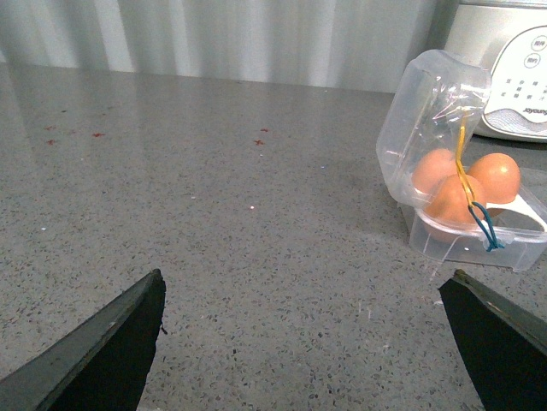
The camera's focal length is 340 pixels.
Input: Is it a move to the right to line the TCP up with the egg seen at (x=497, y=170)? Write 1 for yes and 0 for no.
Output: 1
Input: Determine if the end effector, advanced 130 mm along its pointing direction, would still be short of the egg seen at (x=497, y=170). Write 1 for yes and 0 for no.
Output: 1
